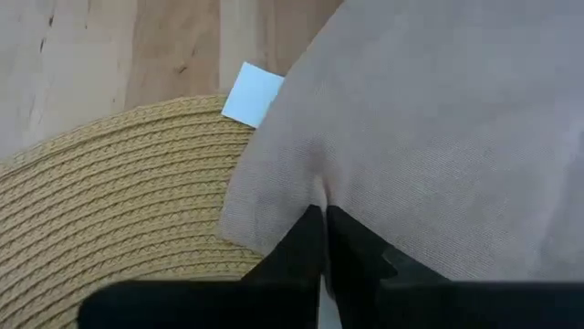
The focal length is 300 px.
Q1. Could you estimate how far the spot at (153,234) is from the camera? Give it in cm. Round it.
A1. Around 10 cm

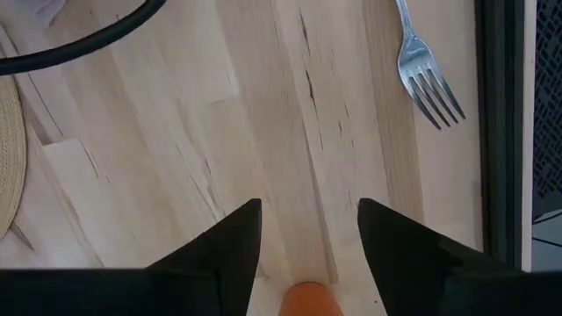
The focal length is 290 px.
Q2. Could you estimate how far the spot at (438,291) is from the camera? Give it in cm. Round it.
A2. Around 6 cm

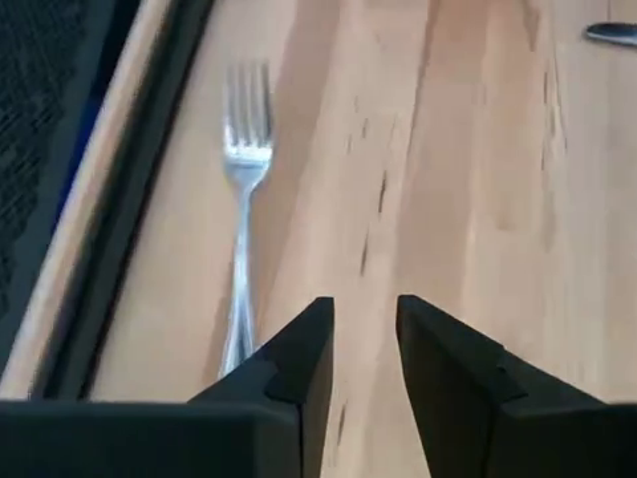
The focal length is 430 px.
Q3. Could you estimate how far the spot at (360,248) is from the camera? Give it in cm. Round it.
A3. Around 25 cm

